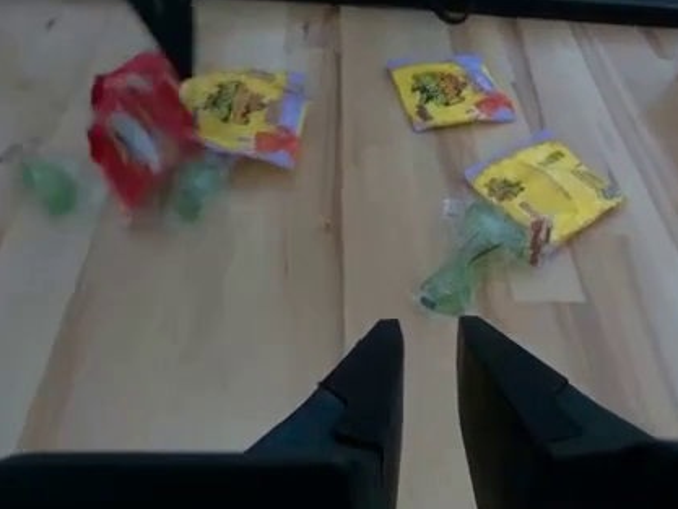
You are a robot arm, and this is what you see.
- how far r the fingers from the green wrapper @ column 456, row 280
- About 181 mm straight-line.
